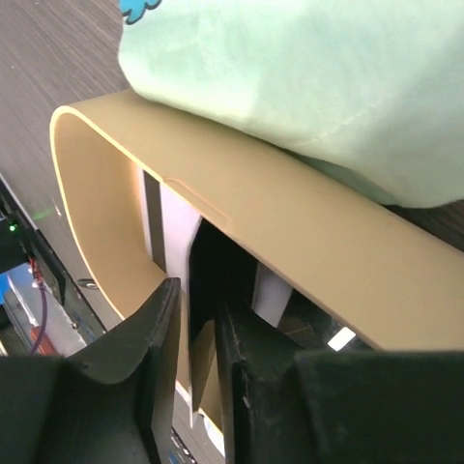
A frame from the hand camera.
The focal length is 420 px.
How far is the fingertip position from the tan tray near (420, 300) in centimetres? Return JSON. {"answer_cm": 8.2}
